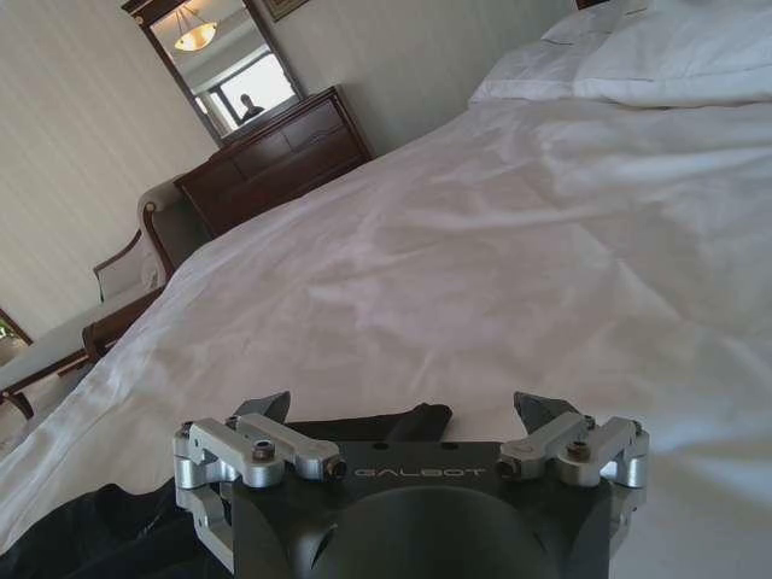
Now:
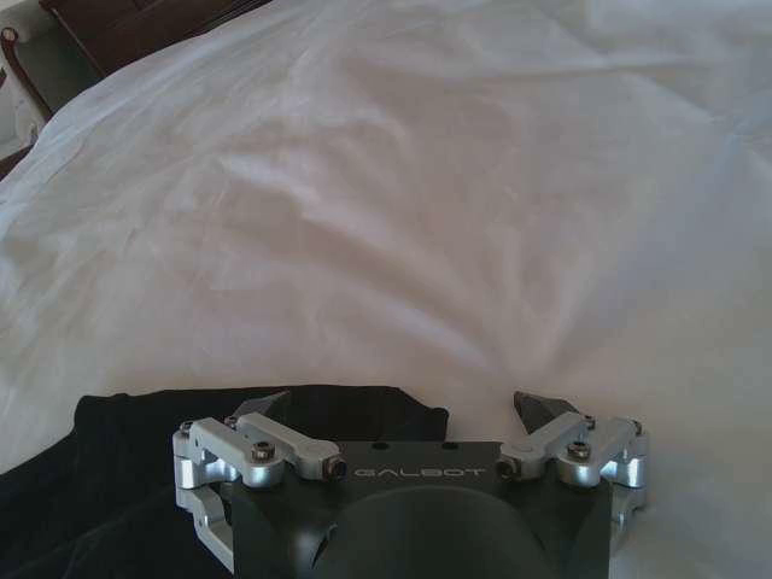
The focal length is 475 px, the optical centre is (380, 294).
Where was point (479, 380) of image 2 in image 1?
[460, 405]
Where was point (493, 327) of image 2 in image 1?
[472, 376]
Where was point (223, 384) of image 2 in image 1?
[309, 422]
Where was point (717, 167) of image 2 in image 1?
[608, 276]
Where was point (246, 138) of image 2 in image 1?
[327, 274]
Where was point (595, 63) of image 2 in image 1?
[554, 216]
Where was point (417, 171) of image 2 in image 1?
[437, 290]
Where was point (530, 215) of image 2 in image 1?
[501, 312]
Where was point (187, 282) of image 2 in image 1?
[286, 366]
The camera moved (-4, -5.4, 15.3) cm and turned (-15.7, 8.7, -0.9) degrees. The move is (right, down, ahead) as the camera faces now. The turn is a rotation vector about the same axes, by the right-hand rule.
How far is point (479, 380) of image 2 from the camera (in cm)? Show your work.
Match in image 1: (460, 405)
Lens distortion: small
Without the rotation = (460, 405) rotated by (15.7, -8.7, 0.9) degrees = (385, 273)
Shift in y = 273 - 380 = -107 px
Pixels from centre = 273 - 294 = -21 px
Depth = (focal length · move down - pixels from centre · move ahead) / shift = (475 · (-5.4) - (-21) · 15.3) / (-107) = (-2565 - (-321.3)) / (-107) = -2243.7 / (-107) = 21.0 cm
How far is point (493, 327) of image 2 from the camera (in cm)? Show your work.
Match in image 1: (472, 376)
Lens distortion: small
Without the rotation = (472, 376) rotated by (15.7, -8.7, 0.9) degrees = (398, 245)
Shift in x = 398 - 493 = -95 px
Pixels from centre = 398 - 380 = 18 px
Depth = (focal length · move right - pixels from centre · move ahead) / shift = (475 · (-4) - 18 · 15.3) / (-95) = (-1900 - 275.4) / (-95) = -2175.4 / (-95) = 22.9 cm
